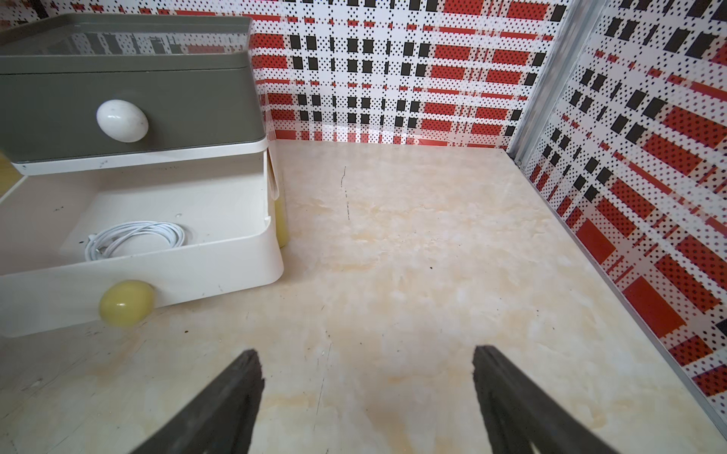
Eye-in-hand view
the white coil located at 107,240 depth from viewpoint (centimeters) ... 22.7
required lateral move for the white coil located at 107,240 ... left
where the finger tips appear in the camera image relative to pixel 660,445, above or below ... above
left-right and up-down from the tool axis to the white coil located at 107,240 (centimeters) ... left 23.4 and down 2.7
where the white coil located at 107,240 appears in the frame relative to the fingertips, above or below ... above
